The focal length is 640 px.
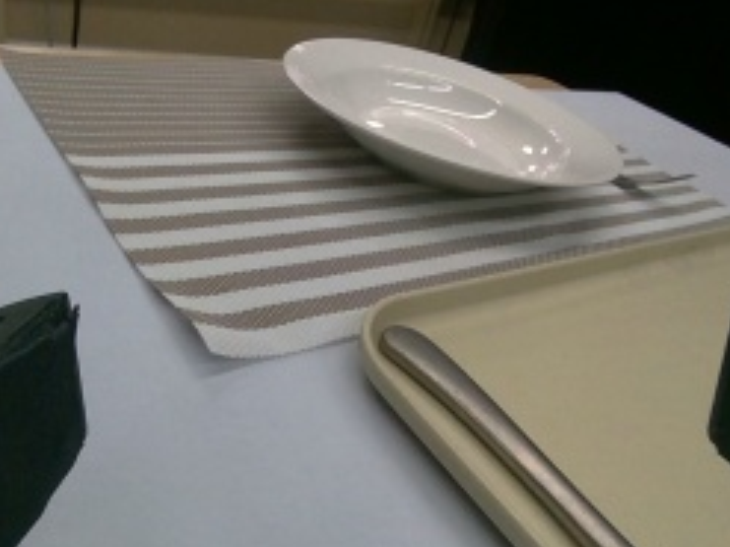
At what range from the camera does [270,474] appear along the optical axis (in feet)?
0.572

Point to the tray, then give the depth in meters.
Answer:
[409, 394], 0.200 meters

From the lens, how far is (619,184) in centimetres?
47.3

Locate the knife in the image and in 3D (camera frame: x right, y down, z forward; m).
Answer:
(530, 468), at (0.049, 0.059, 0.192)

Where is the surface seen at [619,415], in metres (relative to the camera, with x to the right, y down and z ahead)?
(0.093, 0.052, 0.239)

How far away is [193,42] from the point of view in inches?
61.63

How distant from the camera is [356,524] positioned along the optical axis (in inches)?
6.64

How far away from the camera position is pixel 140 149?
0.316 m

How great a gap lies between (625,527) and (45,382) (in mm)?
177

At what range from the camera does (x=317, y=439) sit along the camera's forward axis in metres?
0.190

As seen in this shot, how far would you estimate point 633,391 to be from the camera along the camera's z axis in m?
0.255

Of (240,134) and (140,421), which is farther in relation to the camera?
(240,134)

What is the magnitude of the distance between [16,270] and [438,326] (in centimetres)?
15.5

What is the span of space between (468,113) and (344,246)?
0.221 meters

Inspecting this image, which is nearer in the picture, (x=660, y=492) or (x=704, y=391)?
(x=660, y=492)

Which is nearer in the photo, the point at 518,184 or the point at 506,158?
the point at 518,184

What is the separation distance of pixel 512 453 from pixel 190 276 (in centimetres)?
13.0

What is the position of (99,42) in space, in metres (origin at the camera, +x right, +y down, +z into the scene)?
(-0.592, -0.512, 1.414)

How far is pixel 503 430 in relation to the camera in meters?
0.202
